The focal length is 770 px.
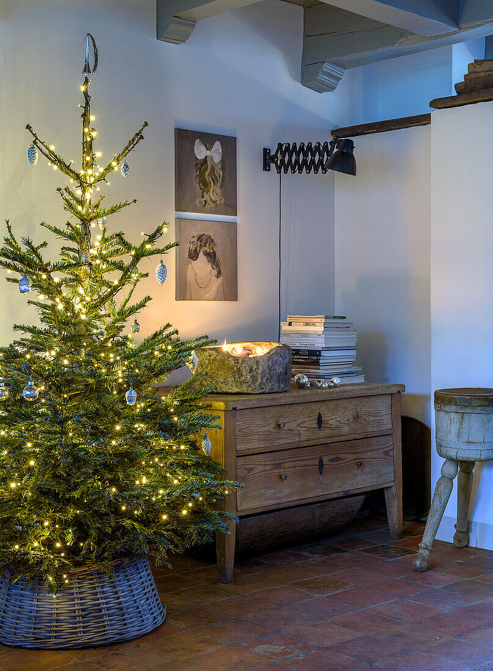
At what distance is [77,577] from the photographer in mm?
2596

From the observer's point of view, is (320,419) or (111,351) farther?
(320,419)

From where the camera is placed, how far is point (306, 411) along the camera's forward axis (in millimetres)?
3537

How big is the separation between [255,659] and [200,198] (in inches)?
89.6

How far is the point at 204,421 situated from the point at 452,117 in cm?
206

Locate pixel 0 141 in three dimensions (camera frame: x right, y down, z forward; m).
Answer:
(-1.04, -0.82, 3.26)

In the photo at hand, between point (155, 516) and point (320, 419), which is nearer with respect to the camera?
point (155, 516)

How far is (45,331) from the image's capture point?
2.61m

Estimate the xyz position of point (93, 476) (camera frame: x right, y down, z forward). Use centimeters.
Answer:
(-51, 47, 258)

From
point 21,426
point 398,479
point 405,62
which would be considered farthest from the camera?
point 405,62

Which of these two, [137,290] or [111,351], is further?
[137,290]

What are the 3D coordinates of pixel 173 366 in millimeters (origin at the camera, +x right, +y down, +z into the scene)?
(-266, 114, 2805)

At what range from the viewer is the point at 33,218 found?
11.0 ft

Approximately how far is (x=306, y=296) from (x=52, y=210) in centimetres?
169

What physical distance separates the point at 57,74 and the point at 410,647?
108 inches

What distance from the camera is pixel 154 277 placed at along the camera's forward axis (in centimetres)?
375

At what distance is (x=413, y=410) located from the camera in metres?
4.38

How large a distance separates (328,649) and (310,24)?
11.1 ft

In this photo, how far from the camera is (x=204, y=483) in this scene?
277 centimetres

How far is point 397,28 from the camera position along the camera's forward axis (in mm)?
4012

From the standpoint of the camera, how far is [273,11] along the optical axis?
4.31 meters

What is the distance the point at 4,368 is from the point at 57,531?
1.88ft

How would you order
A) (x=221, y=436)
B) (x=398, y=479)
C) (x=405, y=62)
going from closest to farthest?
(x=221, y=436) → (x=398, y=479) → (x=405, y=62)
